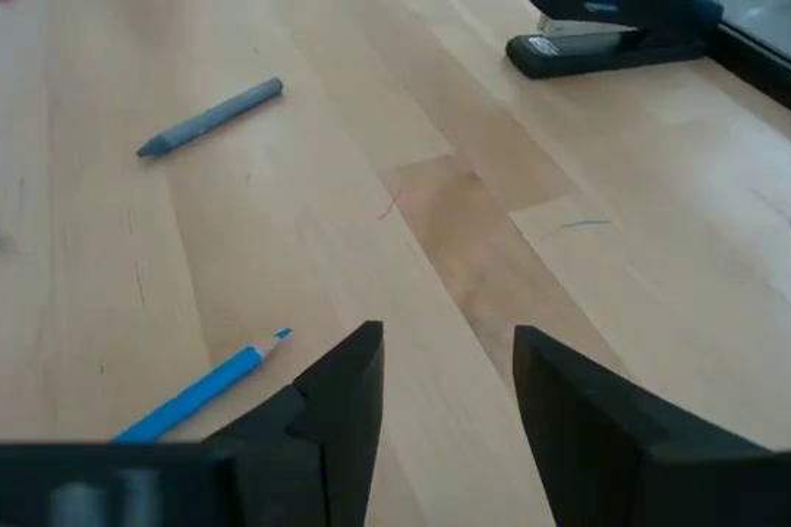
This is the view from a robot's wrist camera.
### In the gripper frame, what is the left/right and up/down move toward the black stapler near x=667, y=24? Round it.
6 in right; 4 in up.

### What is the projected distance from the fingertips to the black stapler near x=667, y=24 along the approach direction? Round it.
About 10 in.

